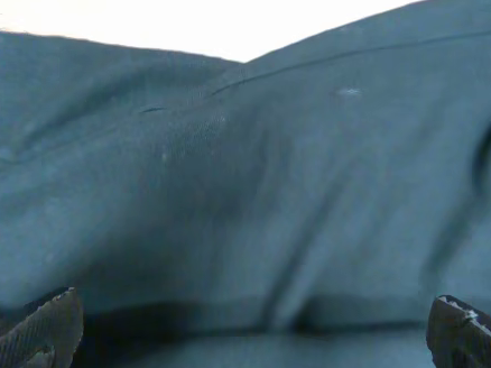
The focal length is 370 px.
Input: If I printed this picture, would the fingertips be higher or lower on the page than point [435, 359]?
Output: The fingertips are higher in the picture.
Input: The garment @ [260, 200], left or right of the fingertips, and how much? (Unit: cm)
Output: It's 0.2 cm to the right.
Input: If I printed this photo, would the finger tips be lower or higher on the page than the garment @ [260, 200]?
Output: The finger tips are lower in the photo.
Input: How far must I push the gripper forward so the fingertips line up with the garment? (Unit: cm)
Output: Approximately 8.6 cm.
